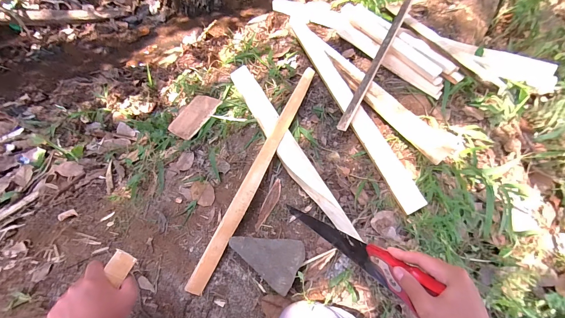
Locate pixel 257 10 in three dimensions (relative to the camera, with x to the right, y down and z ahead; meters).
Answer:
(-0.218, -1.308, 2.422)

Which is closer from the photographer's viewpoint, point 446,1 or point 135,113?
point 446,1

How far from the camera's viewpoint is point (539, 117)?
3.417 ft

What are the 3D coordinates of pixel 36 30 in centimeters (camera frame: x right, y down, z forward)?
(-162.9, -84.9, 181.6)

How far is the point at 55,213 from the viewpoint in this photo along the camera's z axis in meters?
0.81

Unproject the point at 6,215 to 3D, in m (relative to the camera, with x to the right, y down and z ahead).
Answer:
(-0.892, 0.183, 0.890)

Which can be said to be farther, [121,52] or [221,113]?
[121,52]

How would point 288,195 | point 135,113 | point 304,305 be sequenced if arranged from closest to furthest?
point 304,305
point 288,195
point 135,113

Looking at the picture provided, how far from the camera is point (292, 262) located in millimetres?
632

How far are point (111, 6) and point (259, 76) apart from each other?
180.4 cm

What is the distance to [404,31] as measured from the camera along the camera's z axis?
3.016 ft

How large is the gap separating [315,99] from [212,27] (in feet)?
4.64

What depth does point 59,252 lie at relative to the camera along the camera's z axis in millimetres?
699

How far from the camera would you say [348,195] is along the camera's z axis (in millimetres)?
756

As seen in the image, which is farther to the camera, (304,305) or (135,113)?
(135,113)

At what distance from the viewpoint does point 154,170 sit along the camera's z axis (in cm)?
85.3

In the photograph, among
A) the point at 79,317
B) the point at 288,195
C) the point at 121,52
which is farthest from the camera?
the point at 121,52

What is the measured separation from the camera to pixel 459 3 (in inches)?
42.26

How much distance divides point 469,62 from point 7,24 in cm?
252.8

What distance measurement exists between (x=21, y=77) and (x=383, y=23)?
201.9cm

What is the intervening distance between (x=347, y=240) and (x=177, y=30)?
212.5 cm

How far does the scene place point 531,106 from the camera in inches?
41.38

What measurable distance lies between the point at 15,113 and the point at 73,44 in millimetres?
838
